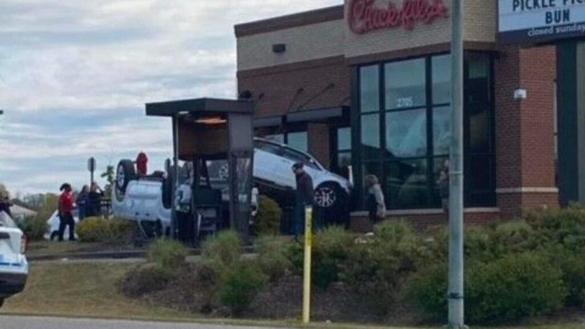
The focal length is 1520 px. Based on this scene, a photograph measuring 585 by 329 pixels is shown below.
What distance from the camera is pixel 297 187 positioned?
3180 centimetres

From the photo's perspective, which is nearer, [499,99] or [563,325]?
[563,325]

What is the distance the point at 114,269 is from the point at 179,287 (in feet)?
6.66

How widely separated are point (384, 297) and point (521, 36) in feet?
35.9

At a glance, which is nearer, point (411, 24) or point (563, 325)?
point (563, 325)

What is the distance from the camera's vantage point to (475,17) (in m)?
36.5

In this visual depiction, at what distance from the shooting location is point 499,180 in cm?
3703

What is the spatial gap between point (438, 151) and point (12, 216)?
37.3ft

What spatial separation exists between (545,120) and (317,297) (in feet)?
41.6

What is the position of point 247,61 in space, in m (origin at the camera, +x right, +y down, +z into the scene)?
(-1.40, -3.21, 47.38)

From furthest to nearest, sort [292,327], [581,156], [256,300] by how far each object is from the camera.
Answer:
1. [581,156]
2. [256,300]
3. [292,327]

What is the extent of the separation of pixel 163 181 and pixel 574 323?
1525 centimetres

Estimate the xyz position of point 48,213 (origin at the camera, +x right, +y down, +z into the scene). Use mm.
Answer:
(-8078, 1635, 50344)

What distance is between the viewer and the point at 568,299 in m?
24.0

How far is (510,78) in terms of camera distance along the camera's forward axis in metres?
36.8

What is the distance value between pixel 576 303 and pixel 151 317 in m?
6.76

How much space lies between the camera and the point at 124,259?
1244 inches

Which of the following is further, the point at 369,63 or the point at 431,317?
the point at 369,63

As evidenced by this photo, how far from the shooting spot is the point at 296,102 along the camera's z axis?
4538cm

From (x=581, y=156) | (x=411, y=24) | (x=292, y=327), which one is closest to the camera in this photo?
(x=292, y=327)

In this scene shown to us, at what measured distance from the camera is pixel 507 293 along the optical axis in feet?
76.3

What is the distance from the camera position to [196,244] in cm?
3319

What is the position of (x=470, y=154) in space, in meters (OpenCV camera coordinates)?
(4.35, -0.24, 37.22)
